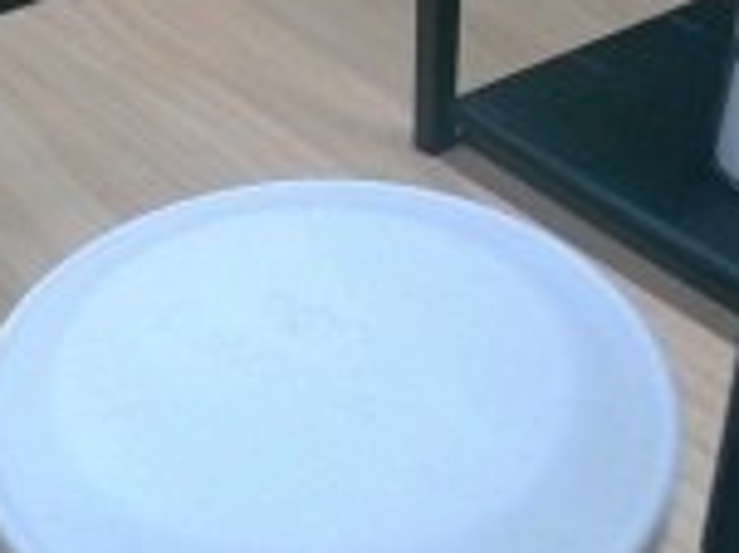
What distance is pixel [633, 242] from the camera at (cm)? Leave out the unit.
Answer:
34.4
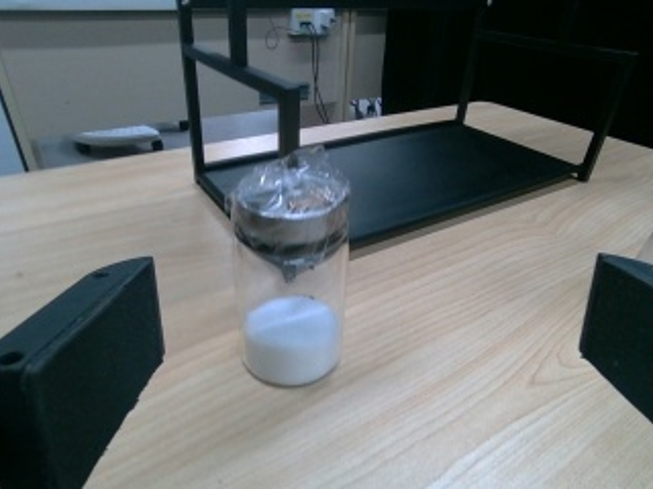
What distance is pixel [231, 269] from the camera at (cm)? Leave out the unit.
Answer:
34.1
